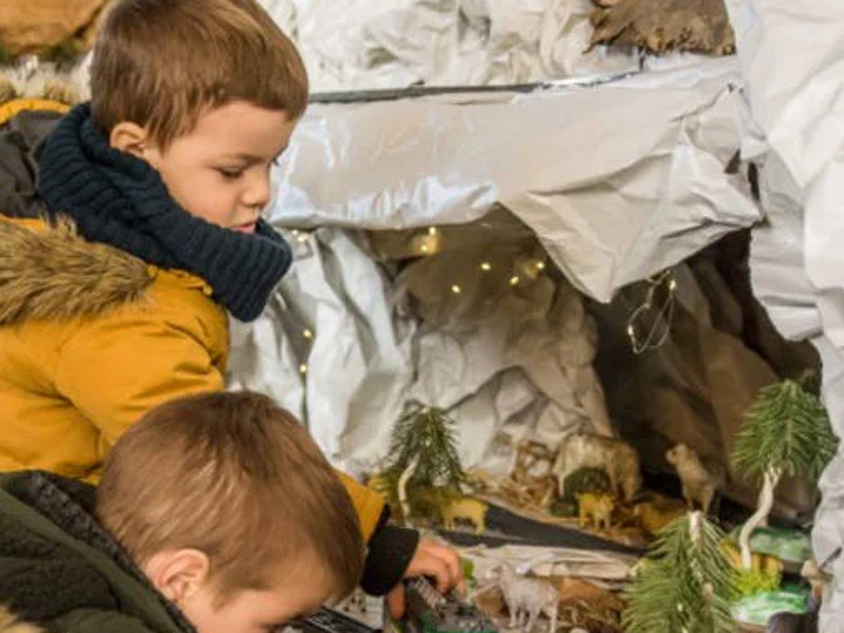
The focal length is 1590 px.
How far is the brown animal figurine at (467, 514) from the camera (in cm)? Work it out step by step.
Edge pixels: (440, 514), (487, 514)
Physical size ≈ 6.5 cm
Apparent size = 487 - 440 = 47 px
Depth = focal length * physical size / apparent size = 1590 * 6.5 / 47 = 219.9 cm
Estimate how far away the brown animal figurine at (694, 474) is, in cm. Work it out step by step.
Edge pixels: (677, 443), (709, 512)
Physical size ≈ 10.6 cm
Apparent size = sqrt((709 - 677)^2 + (512 - 443)^2) = 76 px
Depth = focal length * physical size / apparent size = 1590 * 10.6 / 76 = 221.8 cm
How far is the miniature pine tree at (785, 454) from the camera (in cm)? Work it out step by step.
Edge pixels: (799, 380), (742, 566)
Physical size ≈ 21.7 cm
Apparent size = sqrt((799 - 742)^2 + (566 - 380)^2) = 195 px
Depth = focal length * physical size / apparent size = 1590 * 21.7 / 195 = 176.9 cm
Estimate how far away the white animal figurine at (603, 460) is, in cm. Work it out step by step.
Edge pixels: (553, 467), (640, 467)
Physical size ≈ 12.6 cm
Apparent size = 640 - 553 = 87 px
Depth = focal length * physical size / apparent size = 1590 * 12.6 / 87 = 230.3 cm
